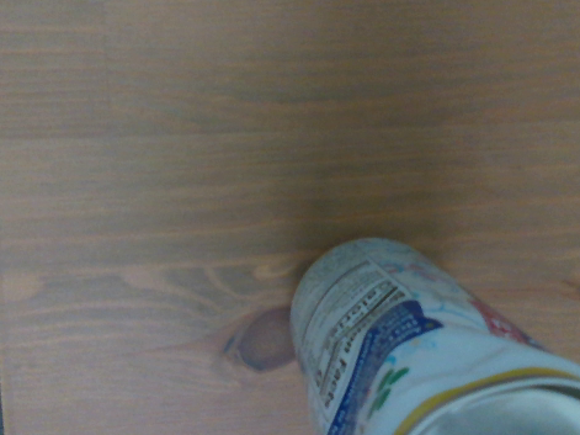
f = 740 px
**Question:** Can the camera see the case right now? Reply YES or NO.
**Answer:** NO

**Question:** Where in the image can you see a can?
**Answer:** [446, 387]

